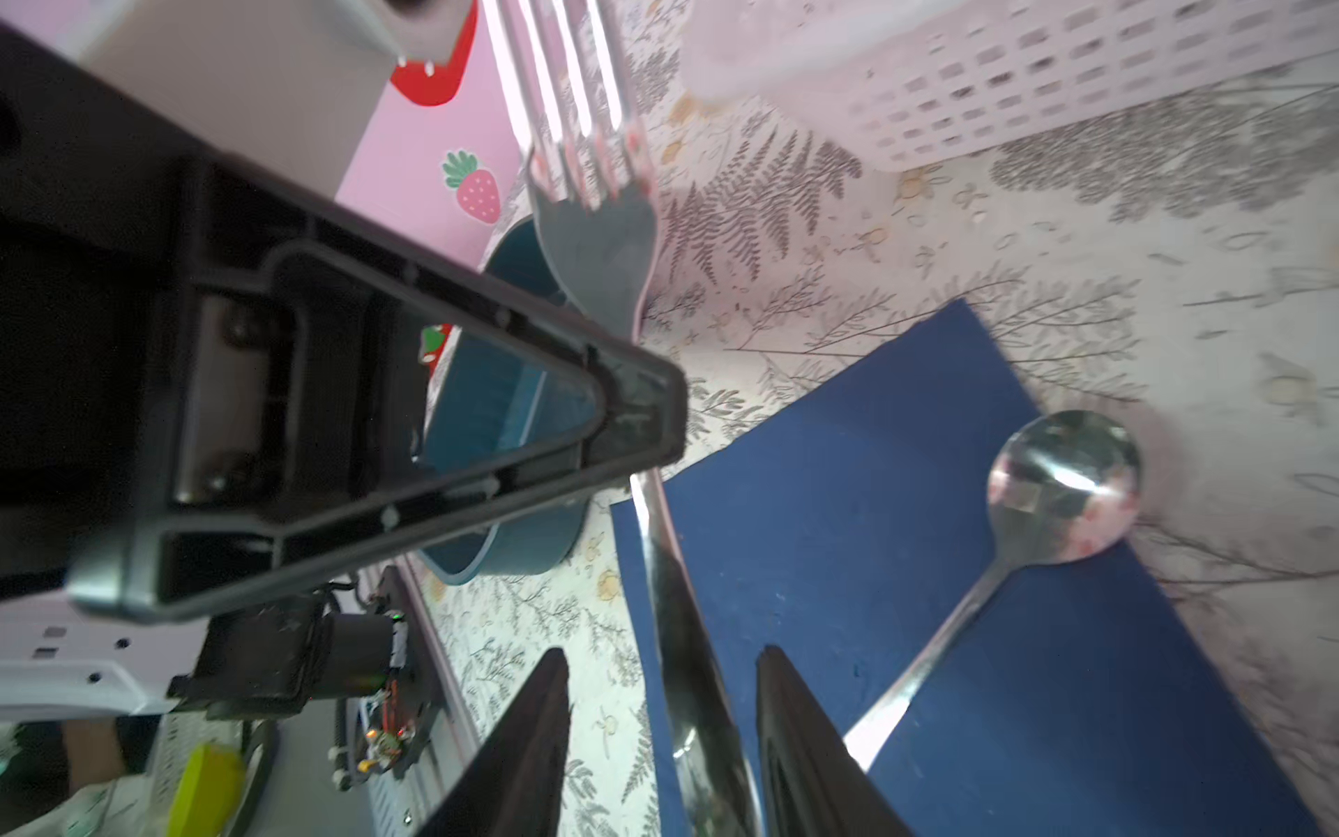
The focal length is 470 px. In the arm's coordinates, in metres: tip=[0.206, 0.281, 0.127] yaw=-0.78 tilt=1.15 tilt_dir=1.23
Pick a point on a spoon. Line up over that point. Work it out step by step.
Spoon: pixel (1062, 486)
Where the gripper would land: (874, 679)
Error right in the image ~ 0.071 m
Error up in the image ~ 0.046 m
Image right, in the arm's axes = (cos(yaw), sin(yaw)) = (cos(-0.78), sin(-0.78)) = (0.711, -0.703)
Image up, in the arm's axes = (-sin(yaw), cos(yaw)) = (0.703, 0.711)
Move = error right * image right + error up * image up = 0.071 * (0.711, -0.703) + 0.046 * (0.703, 0.711) = (0.083, -0.017) m
New position = tip + move = (0.206, 0.281) + (0.083, -0.017) = (0.289, 0.264) m
Distance to move = sqrt(0.083**2 + (-0.017)**2) = 0.085 m
Lined up before moving (within 0.02 m)? 0.085 >= 0.02, so no
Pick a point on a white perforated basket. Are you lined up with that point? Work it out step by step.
White perforated basket: pixel (959, 77)
Where the gripper would land: (874, 679)
Error right in the image ~ 0.089 m
Error up in the image ~ 0.164 m
Image right, in the arm's axes = (cos(yaw), sin(yaw)) = (cos(-0.78), sin(-0.78)) = (0.711, -0.703)
Image up, in the arm's axes = (-sin(yaw), cos(yaw)) = (0.703, 0.711)
Move = error right * image right + error up * image up = 0.089 * (0.711, -0.703) + 0.164 * (0.703, 0.711) = (0.179, 0.054) m
New position = tip + move = (0.206, 0.281) + (0.179, 0.054) = (0.385, 0.335) m
Distance to move = sqrt(0.179**2 + 0.054**2) = 0.187 m
Lined up (within 0.02 m)? 0.187 >= 0.02, so no
